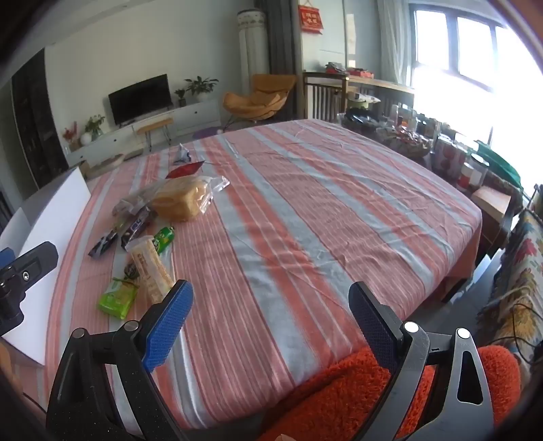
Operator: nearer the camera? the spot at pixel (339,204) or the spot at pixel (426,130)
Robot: the spot at pixel (339,204)
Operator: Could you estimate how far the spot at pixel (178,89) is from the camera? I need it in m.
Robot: 2.227 m
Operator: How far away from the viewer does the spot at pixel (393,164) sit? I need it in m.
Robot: 0.444 m
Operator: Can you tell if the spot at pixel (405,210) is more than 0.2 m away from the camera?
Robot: yes
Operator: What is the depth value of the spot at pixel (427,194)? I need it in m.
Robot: 0.344 m
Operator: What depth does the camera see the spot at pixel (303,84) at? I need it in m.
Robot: 2.085 m
